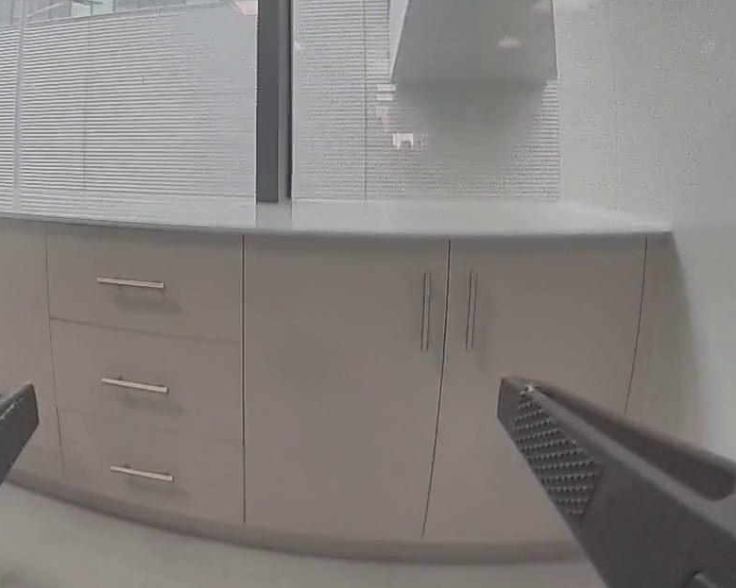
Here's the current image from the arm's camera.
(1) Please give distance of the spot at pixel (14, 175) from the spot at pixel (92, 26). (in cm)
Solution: Just about 60.7 centimetres.
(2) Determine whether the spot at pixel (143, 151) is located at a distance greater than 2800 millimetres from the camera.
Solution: No.
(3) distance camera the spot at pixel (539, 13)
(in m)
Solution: I'd say 1.254 metres.
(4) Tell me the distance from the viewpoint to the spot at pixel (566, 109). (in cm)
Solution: The depth is 128.4 centimetres.
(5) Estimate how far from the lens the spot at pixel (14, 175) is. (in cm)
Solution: Close to 139.1 centimetres.
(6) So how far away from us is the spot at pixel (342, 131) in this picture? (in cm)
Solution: I'd estimate 132.7 centimetres.
